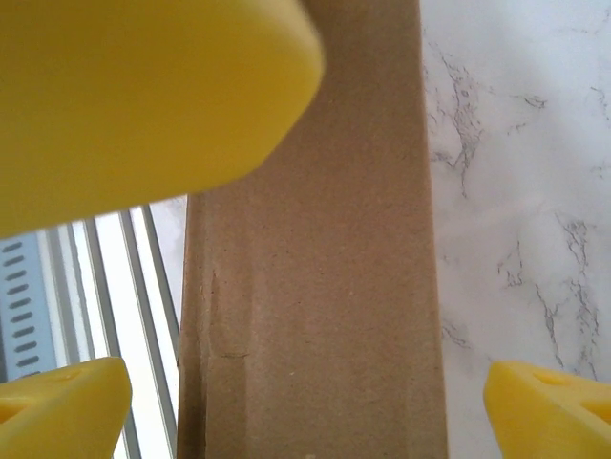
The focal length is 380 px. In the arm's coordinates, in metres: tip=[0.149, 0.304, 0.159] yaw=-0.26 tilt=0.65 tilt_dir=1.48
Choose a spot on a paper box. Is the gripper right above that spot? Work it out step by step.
Paper box: pixel (315, 287)
Spot straight below the gripper: (307, 377)
Offset right in the picture ≈ 0.004 m
Offset up in the picture ≈ 0.022 m
Picture right, in the arm's axes = (cos(yaw), sin(yaw)) = (cos(-0.26), sin(-0.26)) = (0.966, -0.257)
Picture up, in the arm's axes = (-sin(yaw), cos(yaw)) = (0.257, 0.966)
Move = offset right × picture right + offset up × picture up = 0.004 × (0.966, -0.257) + 0.022 × (0.257, 0.966) = (0.010, 0.020) m
New position = tip + move = (0.149, 0.304) + (0.010, 0.020) = (0.159, 0.324) m
Length of the move = √(0.010² + 0.020²) = 0.022 m
Lined up (within 0.02 m)? 0.022 ≥ 0.02, so no
